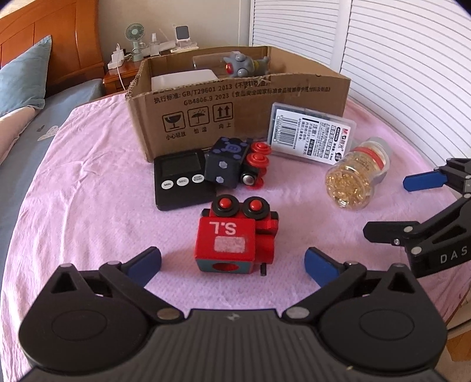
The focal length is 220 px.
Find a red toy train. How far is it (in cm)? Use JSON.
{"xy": [236, 234], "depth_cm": 13.4}
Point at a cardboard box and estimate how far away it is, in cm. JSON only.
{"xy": [188, 117], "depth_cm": 19.6}
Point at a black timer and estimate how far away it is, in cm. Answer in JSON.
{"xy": [182, 186], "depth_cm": 18.7}
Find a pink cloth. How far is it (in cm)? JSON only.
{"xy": [89, 211], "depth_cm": 17.9}
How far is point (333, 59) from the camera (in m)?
0.55
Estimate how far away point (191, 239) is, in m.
0.16
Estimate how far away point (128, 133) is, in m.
0.27
